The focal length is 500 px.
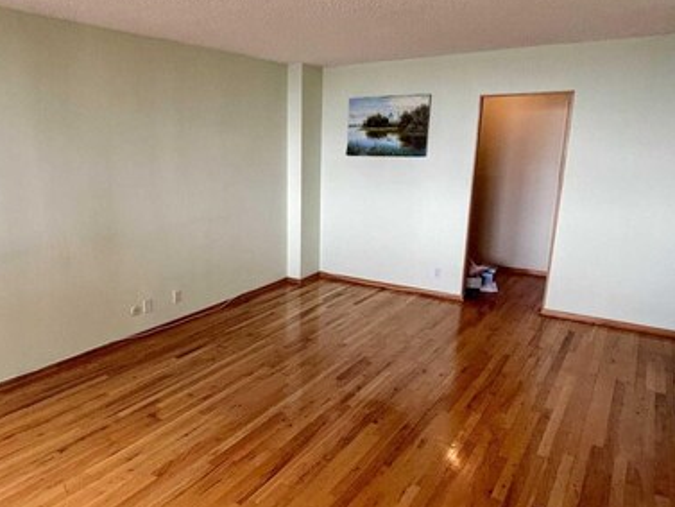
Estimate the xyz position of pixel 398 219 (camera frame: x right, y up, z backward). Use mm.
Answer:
(622, 356, -5500)

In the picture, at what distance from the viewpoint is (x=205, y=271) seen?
453 cm

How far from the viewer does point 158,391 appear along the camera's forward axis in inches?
122

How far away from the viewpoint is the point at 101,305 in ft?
11.6

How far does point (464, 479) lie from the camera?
244cm

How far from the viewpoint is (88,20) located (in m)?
3.10

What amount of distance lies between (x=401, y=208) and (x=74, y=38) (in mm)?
3455

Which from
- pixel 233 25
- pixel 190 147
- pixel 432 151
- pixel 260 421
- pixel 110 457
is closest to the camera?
pixel 110 457

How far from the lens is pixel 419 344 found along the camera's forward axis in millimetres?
4101

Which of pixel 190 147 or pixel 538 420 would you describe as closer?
pixel 538 420

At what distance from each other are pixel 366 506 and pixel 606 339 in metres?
3.02

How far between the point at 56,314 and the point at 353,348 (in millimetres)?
2207

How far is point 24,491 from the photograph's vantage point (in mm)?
2093

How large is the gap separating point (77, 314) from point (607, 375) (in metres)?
3.75

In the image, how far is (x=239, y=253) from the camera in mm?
4943

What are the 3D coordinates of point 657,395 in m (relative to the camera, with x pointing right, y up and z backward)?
(2.02, -0.91, -3.45)

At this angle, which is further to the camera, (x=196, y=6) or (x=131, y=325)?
(x=131, y=325)

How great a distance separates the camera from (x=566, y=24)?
3666 millimetres

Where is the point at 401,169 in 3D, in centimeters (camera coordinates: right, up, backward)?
(64, 87, -538)

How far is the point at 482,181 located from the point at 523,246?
945 millimetres

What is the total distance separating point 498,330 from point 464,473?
221 cm

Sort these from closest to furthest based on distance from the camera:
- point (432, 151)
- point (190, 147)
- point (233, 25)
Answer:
1. point (233, 25)
2. point (190, 147)
3. point (432, 151)
